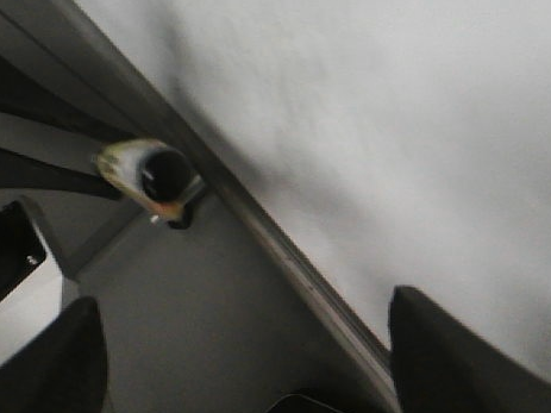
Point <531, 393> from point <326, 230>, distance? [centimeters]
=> ~18.4 cm.
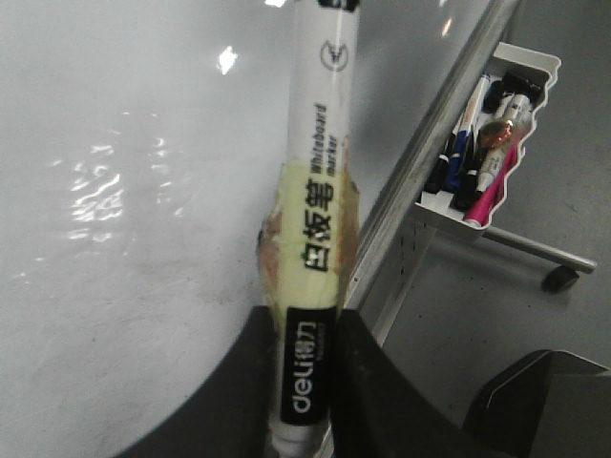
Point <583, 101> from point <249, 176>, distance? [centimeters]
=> ~156.9 cm.
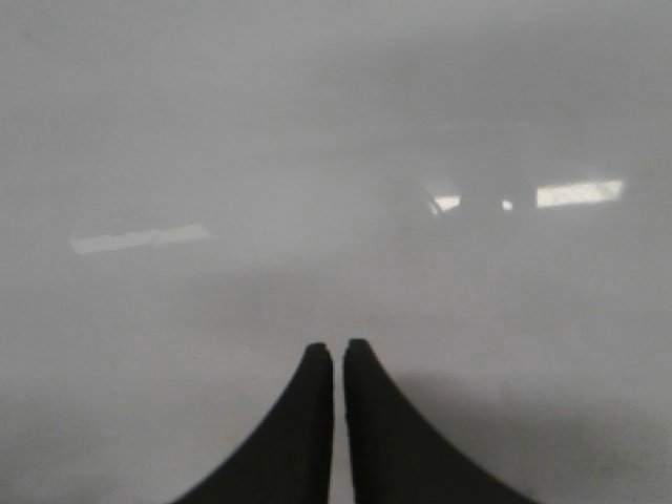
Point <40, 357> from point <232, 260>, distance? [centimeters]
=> ~10.8 cm.
